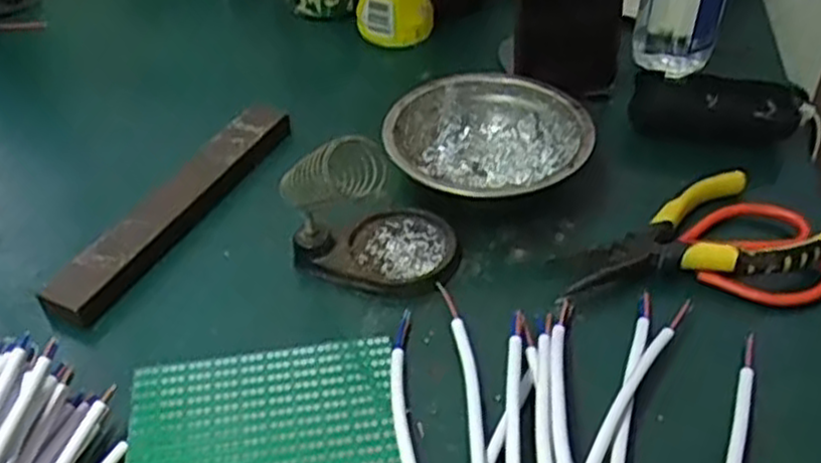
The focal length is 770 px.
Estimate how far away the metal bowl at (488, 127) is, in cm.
50.3
